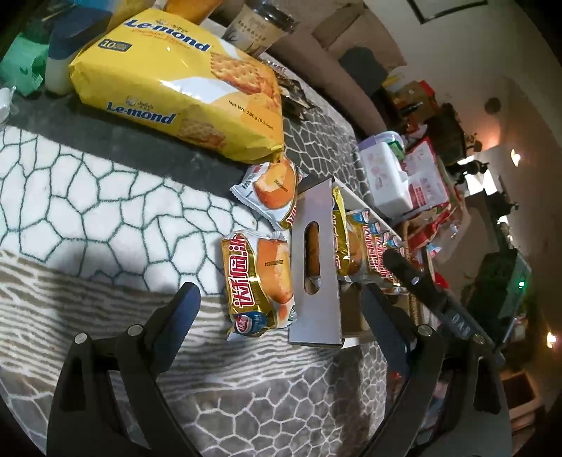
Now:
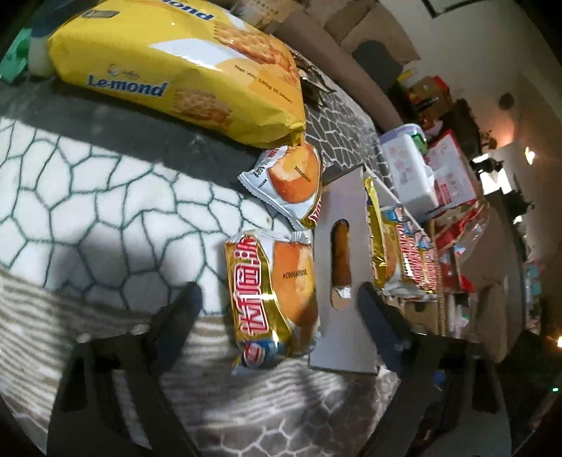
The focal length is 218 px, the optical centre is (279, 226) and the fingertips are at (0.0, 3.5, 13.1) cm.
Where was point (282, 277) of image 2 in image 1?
[264, 265]
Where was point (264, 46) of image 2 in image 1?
[252, 75]
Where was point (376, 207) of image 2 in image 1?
[341, 212]
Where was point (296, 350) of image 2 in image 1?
[276, 323]
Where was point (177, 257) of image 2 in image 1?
[185, 251]
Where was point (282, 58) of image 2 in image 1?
[267, 85]
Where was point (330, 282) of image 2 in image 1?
[304, 272]
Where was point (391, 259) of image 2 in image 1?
[357, 255]
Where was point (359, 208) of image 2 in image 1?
[327, 212]
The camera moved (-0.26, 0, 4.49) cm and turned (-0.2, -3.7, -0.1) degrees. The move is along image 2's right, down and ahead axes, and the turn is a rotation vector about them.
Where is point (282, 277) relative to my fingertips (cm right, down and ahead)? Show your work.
Same point in image 1: (264, 265)
Lens distortion: small
With the camera's turn undone = (264, 265) rotated by (0.2, 3.7, 0.1) degrees = (278, 264)
Disparity in y = 264 - 277 = -13 px
Pixels from centre = 264 - 226 = 38 px
Depth = (focal length × move down - pixels from centre × move ahead) / disparity = (218 × 0 - 38 × 4.49) / (-13) = (0 - 170.62) / (-13) = -170.62 / (-13) = 13.1 cm
Right of the camera = (x - centre x) × depth / focal length = (282 - 279) × 13.1 / 218 = 0.2 cm
Down from the camera = (y - centre y) × depth / focal length = (277 - 226) × 13.1 / 218 = 3.1 cm
Offset = (right, down, depth) - fingertips = (0.2, 3.1, 13.1) - (0.0, 3.5, 13.1) = (0.2, -0.4, 0.0) cm
Would the fingertips close on that exact spot? yes
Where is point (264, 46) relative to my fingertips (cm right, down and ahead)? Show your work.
Same point in image 1: (252, 75)
Lens distortion: too large to triangulate
Depth by eye ≈ 14.5 cm
Right of the camera ≈ -1.3 cm
Down from the camera ≈ -16.2 cm
Offset = (right, down, depth) - fingertips = (-1.3, -16.2, 14.5) - (0.0, 3.5, 13.1) = (-1.3, -19.7, 1.4) cm
Would the fingertips close on that exact spot? no
